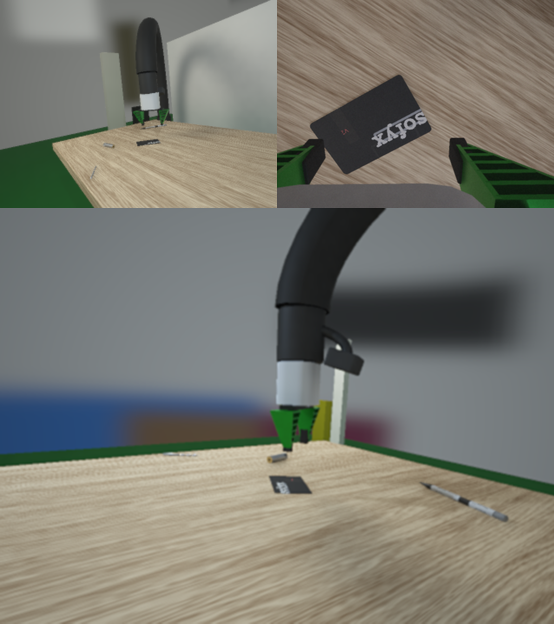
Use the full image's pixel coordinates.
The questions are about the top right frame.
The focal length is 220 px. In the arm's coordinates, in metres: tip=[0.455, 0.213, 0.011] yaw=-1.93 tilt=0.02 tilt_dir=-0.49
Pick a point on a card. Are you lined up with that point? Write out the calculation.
Card: at (371, 125)
Where the gripper would land: (392, 110)
Error right in the picture ~ -0.018 m
Error up in the picture ~ -0.013 m
Picture right, in the arm's axes = (cos(yaw), sin(yaw)) = (cos(-1.93), sin(-1.93)) = (-0.352, -0.936)
Picture up, in the arm's axes = (-sin(yaw), cos(yaw)) = (0.936, -0.352)
Move = error right * picture right + error up * picture up = -0.018 * (-0.352, -0.936) + (-0.013) * (0.936, -0.352) = (-0.006, 0.021) m
Goal = tip + move = (0.455, 0.213) + (-0.006, 0.021) = (0.449, 0.234) m
Distance to move = sqrt((-0.006)**2 + 0.021**2) = 0.022 m
Lined up (within 0.02 m)? 0.022 >= 0.02, so no
